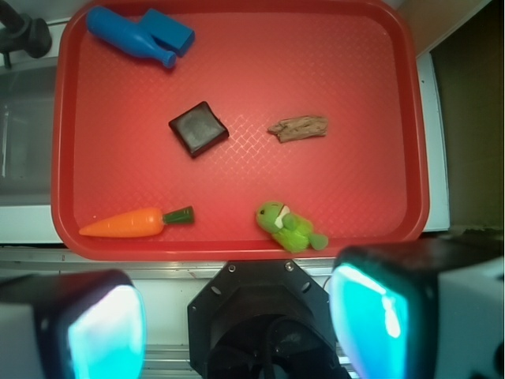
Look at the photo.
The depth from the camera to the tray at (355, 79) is 0.302 m.
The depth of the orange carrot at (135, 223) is 0.267 m.
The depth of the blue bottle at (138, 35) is 0.269 m.
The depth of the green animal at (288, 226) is 0.250 m.
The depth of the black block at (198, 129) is 0.268 m.
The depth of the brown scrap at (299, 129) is 0.282 m.
